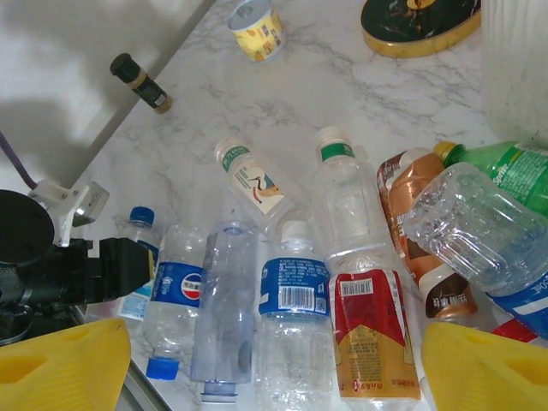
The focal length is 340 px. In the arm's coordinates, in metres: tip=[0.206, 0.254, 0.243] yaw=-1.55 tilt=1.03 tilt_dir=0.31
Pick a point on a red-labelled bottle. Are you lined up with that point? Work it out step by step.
Red-labelled bottle: at (370, 339)
Spot straight below the gripper: (383, 379)
Offset right in the picture ≈ -0.004 m
Offset up in the picture ≈ 0.026 m
Picture right, in the arm's axes = (cos(yaw), sin(yaw)) = (cos(-1.55), sin(-1.55)) = (0.021, -1.000)
Picture up, in the arm's axes = (-sin(yaw), cos(yaw)) = (1.000, 0.021)
Move = offset right × picture right + offset up × picture up = -0.004 × (0.021, -1.000) + 0.026 × (1.000, 0.021) = (0.026, 0.005) m
Target = tip + move = (0.206, 0.254) + (0.026, 0.005) = (0.232, 0.259) m
Distance to move = √(0.026² + 0.005²) = 0.026 m
Lined up (within 0.02 m)? 0.026 ≥ 0.02, so no
